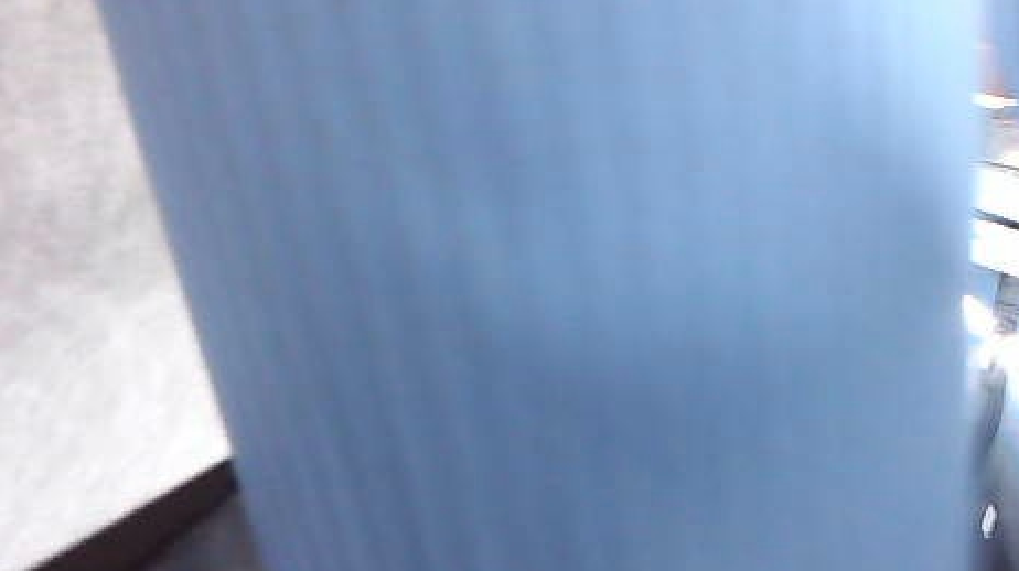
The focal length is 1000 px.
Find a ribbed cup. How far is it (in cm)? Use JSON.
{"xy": [574, 270], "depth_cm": 6.6}
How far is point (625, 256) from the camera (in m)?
0.066
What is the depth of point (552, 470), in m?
0.071
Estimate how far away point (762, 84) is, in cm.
6.5
